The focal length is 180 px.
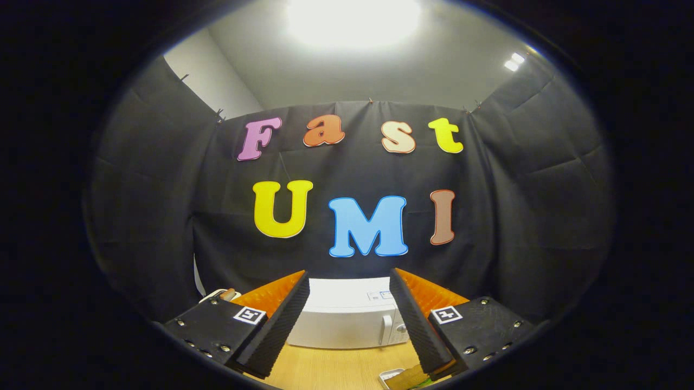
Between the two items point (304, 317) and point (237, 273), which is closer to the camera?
point (304, 317)

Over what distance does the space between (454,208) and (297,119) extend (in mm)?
1044

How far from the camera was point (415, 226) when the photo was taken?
764 mm

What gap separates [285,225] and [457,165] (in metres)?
0.953

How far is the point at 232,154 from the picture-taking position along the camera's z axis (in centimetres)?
84.4

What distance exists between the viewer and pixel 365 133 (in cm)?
88.3

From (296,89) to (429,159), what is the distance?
6.828 ft

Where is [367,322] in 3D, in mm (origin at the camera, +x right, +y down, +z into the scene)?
(42, 384, 387)

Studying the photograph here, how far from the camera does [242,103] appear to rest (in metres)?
1.575

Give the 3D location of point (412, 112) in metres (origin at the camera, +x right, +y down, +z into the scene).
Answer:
(0.378, -0.649, 0.941)

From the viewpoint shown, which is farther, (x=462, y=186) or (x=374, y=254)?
(x=462, y=186)

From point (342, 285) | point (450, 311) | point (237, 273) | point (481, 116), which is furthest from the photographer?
point (481, 116)

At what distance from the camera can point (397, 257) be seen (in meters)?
0.737

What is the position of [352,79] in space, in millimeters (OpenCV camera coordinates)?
(5, -1715, 1665)

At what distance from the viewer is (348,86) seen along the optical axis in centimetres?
179.1

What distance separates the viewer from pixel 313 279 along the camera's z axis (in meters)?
0.667

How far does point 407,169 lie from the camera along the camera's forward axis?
2.714 ft

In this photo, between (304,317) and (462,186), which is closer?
(304,317)

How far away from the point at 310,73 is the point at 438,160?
6.379 feet

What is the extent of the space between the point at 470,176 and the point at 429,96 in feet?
5.716

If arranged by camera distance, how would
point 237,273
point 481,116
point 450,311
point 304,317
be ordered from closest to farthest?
point 450,311, point 304,317, point 237,273, point 481,116

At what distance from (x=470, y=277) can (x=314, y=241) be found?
83.7 centimetres

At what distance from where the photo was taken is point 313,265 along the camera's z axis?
733 mm
